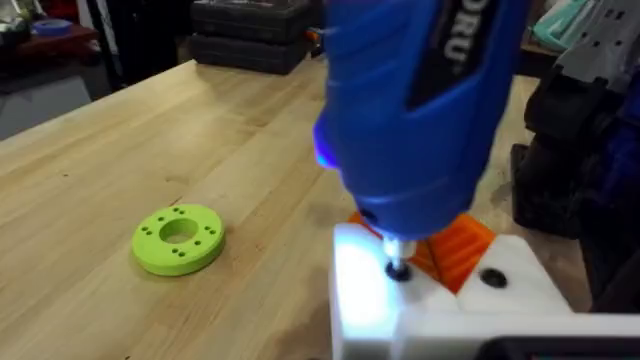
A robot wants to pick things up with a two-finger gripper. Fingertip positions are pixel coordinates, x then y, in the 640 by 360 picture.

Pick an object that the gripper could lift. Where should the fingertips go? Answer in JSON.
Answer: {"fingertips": [[169, 290], [181, 241]]}

